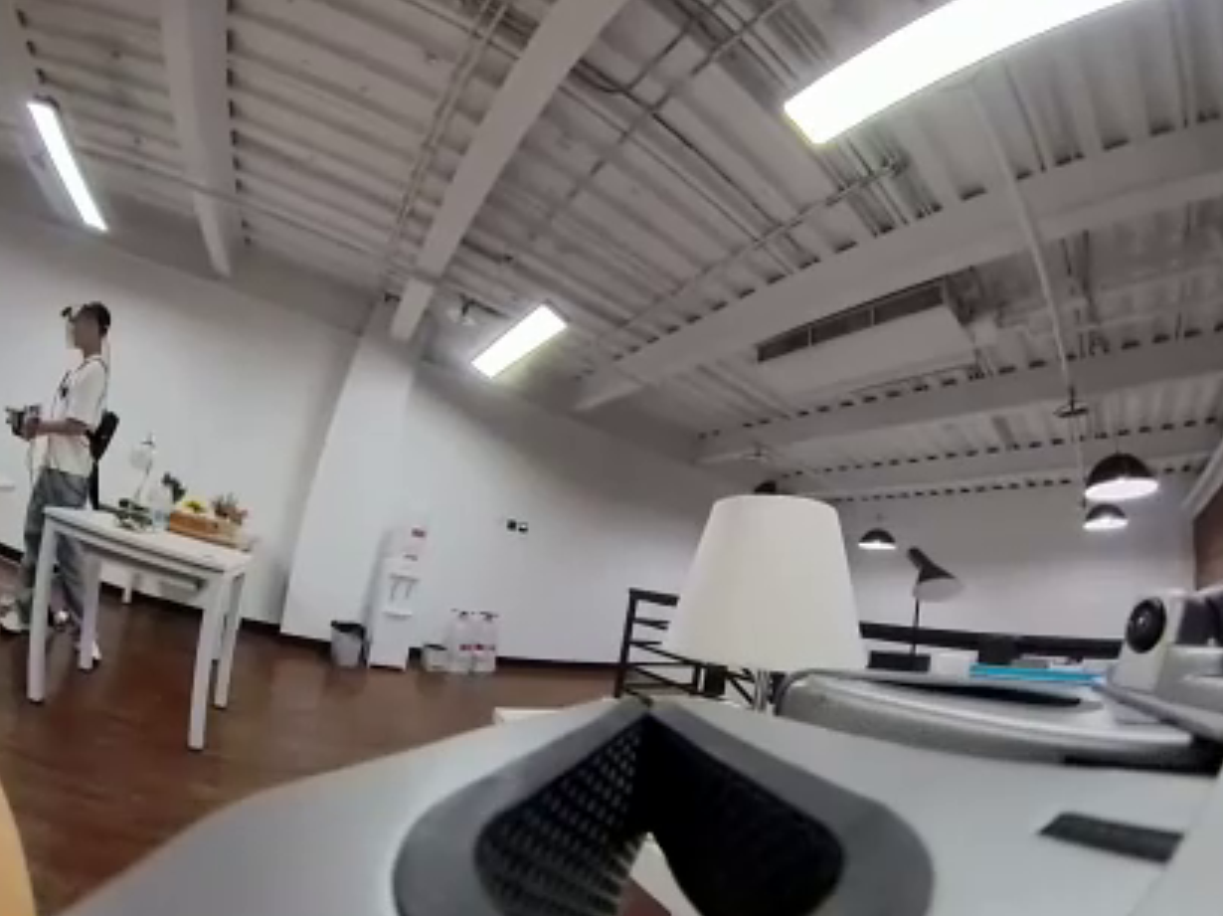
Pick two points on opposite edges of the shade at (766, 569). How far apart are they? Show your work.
Physical size ≈ 16.7 cm
Edges: (766, 496), (766, 669)
Apparent size = 669 - 496 = 173 px
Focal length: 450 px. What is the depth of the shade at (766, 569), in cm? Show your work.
Depth = focal length * physical size / apparent size = 450 * 16.7 / 173 = 43.4 cm
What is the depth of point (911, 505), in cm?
505.9
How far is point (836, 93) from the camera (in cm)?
94.6
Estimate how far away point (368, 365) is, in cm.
314.2
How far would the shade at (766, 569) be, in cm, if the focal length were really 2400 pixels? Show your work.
Depth = focal length * physical size / apparent size = 2400 * 16.7 / 173 = 231.7 cm
